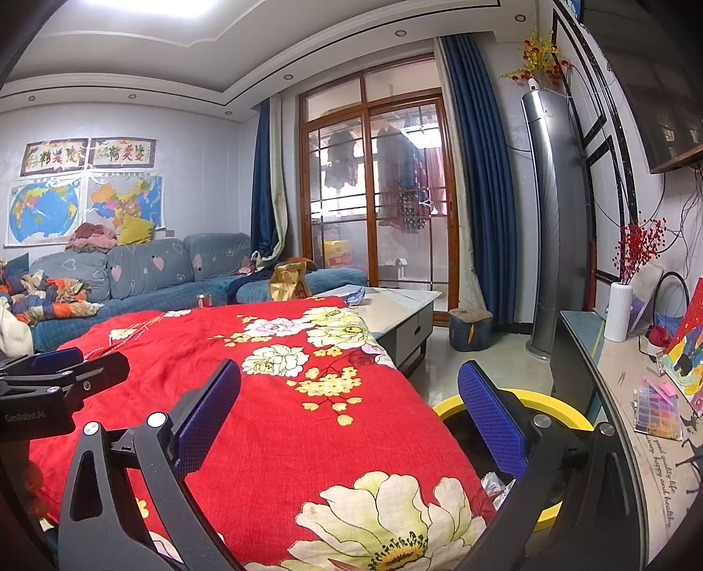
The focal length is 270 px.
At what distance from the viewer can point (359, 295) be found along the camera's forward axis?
1375 mm

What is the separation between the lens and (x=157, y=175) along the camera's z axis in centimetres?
232.8

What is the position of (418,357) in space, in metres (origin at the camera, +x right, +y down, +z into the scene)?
(0.421, 0.417, 1.560)

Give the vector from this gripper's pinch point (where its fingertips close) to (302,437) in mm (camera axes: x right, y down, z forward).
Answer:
(-48, 112, 108)

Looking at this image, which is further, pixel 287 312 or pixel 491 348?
pixel 491 348

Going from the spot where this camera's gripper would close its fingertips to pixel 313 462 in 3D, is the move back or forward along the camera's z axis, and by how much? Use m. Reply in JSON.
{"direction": "forward", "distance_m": 0.069}

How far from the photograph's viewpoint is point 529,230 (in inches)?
66.37

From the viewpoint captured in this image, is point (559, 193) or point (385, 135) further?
point (385, 135)

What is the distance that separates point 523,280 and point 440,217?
3.084 feet

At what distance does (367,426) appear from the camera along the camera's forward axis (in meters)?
0.250

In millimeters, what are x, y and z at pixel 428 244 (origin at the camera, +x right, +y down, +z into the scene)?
(728, -404, 2386)

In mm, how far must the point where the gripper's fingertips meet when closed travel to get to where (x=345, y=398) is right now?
203

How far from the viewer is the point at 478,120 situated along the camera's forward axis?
1592 mm

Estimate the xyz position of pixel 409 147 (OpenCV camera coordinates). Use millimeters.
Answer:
(578, -1355, 2306)

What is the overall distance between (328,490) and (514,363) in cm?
165.5

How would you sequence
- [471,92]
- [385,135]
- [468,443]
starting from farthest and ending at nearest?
[385,135]
[471,92]
[468,443]

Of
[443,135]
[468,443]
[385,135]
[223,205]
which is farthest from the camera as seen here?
[223,205]

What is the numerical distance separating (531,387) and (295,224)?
268.6 cm

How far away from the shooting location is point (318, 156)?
2809mm

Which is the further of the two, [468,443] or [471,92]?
[471,92]

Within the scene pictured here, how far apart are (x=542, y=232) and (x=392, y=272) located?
1509 mm

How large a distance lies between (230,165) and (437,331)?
3.300 meters

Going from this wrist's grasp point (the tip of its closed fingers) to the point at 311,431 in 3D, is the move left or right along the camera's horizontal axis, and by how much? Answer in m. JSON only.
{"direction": "left", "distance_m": 0.040}

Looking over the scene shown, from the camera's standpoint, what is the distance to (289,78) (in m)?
2.280

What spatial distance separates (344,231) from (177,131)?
2519 millimetres

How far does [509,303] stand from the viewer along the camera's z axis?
178.2cm

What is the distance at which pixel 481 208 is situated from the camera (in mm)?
1739
